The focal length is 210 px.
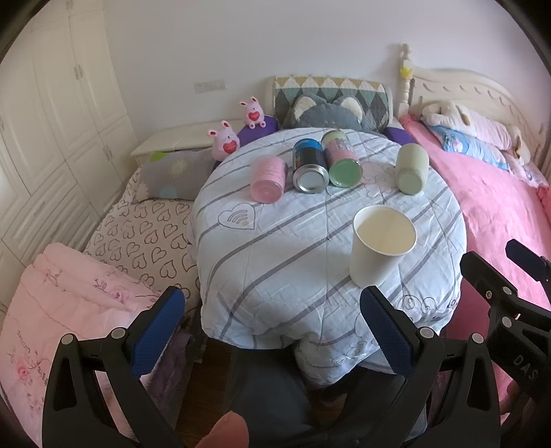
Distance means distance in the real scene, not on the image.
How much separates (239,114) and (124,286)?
4.300 ft

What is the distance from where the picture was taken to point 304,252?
0.952ft

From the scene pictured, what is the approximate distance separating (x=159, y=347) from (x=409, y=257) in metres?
0.311

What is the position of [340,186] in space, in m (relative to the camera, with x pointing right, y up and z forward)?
(0.132, 0.076, 0.383)

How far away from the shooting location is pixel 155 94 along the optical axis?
129.4 cm

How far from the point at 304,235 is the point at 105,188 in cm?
186.3

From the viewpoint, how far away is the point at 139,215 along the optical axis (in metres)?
1.069

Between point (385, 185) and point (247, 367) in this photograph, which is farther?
point (385, 185)

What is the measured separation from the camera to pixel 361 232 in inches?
8.58

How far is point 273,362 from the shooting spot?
1.176 feet

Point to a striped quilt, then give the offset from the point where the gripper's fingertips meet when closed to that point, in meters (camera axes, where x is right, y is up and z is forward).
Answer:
(275,248), offset (0.008, 0.004, 0.168)

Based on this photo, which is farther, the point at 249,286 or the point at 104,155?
the point at 104,155

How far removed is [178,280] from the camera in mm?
766

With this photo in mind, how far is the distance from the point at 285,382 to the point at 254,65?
1.531m

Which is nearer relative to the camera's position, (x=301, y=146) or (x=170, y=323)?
(x=170, y=323)

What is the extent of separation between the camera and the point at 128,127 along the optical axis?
149.9 cm

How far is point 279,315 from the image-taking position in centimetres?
25.3

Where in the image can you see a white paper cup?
[378,252]

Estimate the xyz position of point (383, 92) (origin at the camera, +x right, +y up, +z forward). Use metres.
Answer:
(0.647, 0.769, 0.909)
